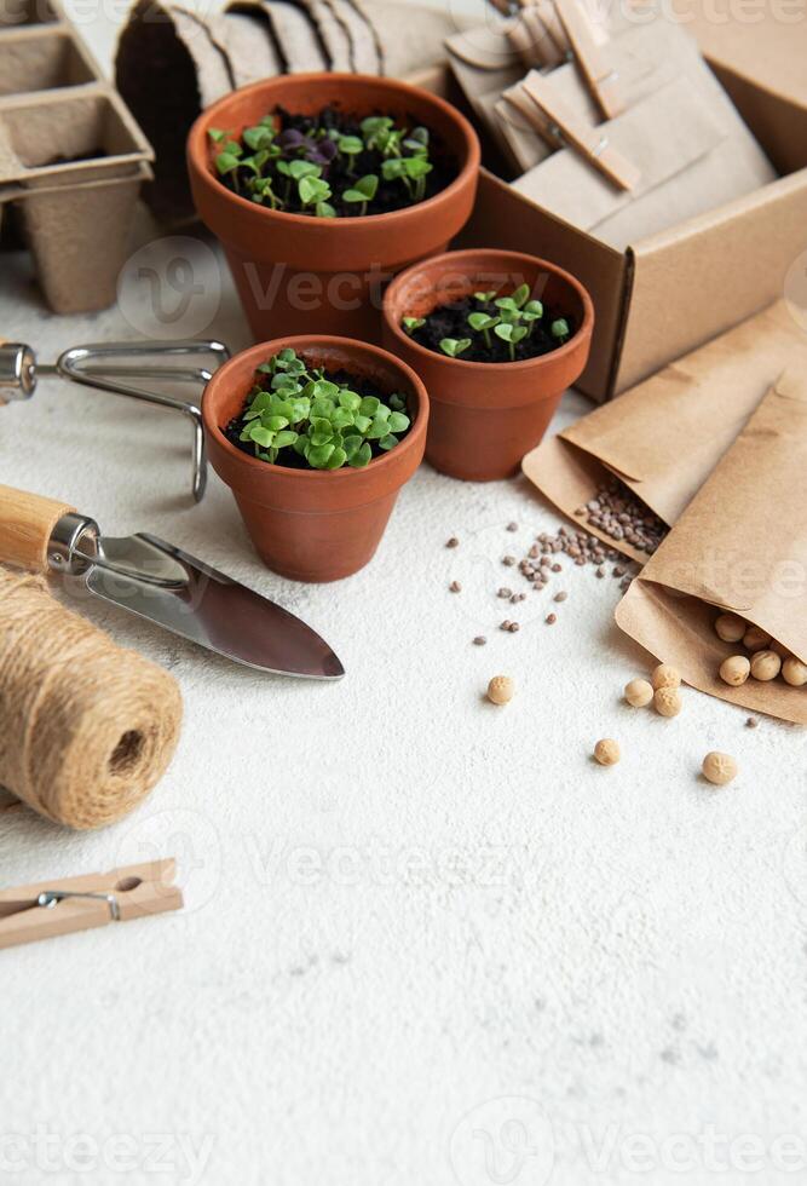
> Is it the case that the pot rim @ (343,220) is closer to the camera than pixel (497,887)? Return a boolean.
False
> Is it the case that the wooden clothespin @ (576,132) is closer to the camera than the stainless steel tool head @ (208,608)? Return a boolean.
False
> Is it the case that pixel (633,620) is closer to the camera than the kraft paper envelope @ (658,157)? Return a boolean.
True
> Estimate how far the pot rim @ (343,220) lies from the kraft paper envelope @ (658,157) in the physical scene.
It comes to 15.5 centimetres.
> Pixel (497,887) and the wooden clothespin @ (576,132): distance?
33.4 centimetres
